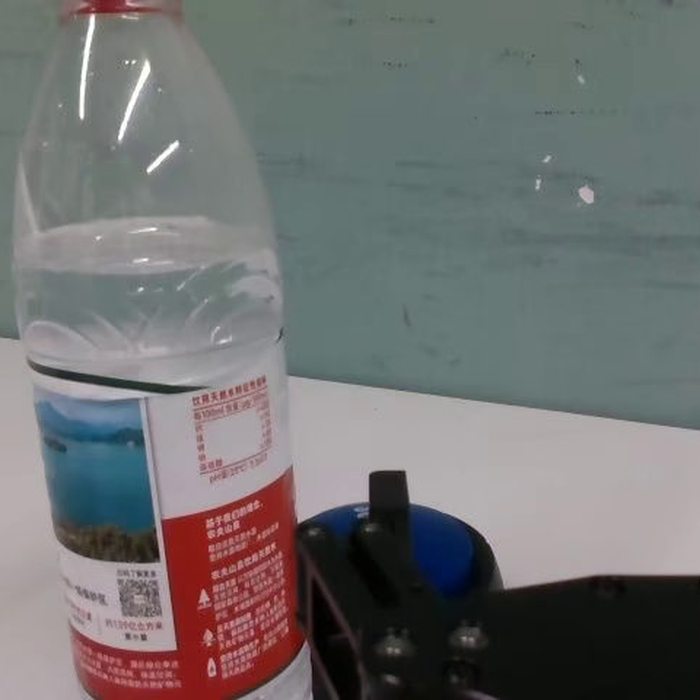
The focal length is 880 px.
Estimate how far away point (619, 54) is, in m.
0.439
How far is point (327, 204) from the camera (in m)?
0.539
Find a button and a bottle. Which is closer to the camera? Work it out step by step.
Button: pixel (435, 538), depth ≈ 30.2 cm
Bottle: pixel (152, 366), depth ≈ 19.6 cm
Compare the depths: 19.6 < 30.2
Closer to the camera: bottle
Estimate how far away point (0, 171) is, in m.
0.652
